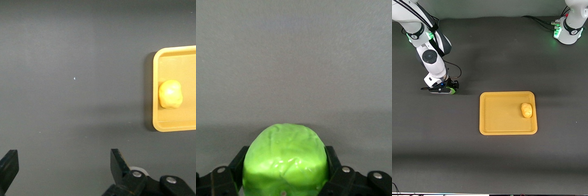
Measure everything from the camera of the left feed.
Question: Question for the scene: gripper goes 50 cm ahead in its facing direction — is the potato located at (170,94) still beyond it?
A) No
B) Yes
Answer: A

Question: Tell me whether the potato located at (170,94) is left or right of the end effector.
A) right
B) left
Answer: A

